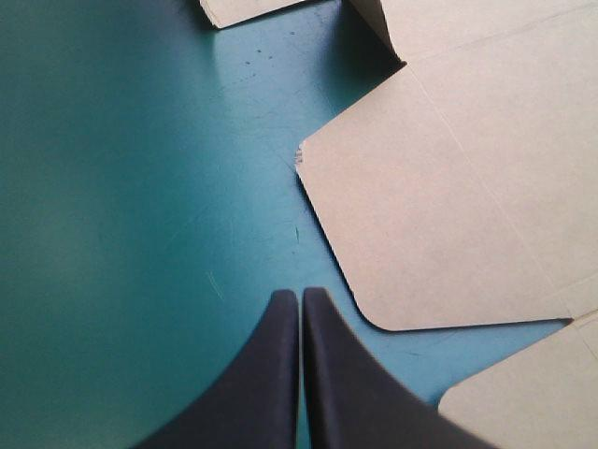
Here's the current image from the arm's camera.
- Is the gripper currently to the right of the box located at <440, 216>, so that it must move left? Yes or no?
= No
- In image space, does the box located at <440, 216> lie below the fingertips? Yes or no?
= No
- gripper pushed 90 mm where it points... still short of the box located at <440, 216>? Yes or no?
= Yes
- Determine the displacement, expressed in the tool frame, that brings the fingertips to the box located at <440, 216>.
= 83 mm right, then 30 mm down, then 144 mm forward
